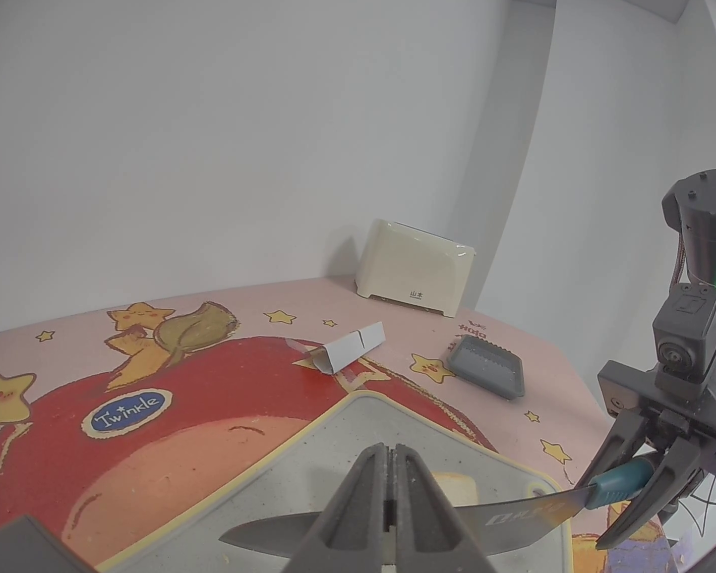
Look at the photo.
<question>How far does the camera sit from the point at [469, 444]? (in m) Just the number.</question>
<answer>0.176</answer>
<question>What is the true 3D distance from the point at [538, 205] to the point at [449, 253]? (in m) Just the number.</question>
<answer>0.969</answer>
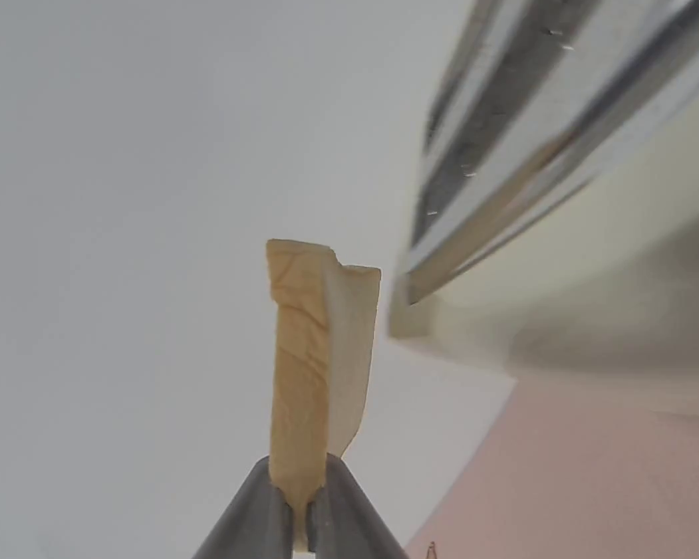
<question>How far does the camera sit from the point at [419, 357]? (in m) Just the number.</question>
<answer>0.282</answer>
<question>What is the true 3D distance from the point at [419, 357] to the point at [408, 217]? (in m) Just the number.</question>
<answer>0.116</answer>
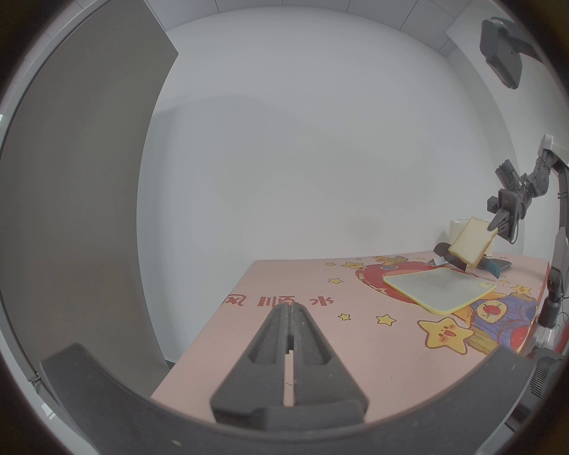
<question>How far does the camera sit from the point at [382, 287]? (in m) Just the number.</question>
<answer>0.295</answer>
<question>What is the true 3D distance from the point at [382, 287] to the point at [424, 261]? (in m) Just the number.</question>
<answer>0.333</answer>
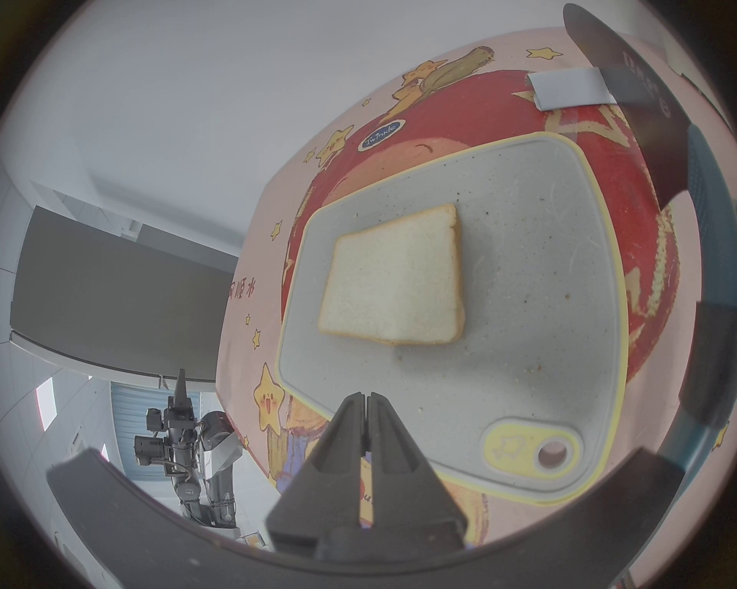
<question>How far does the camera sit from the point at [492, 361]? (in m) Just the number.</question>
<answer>0.080</answer>
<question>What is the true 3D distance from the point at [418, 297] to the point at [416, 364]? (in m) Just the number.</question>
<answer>0.037</answer>
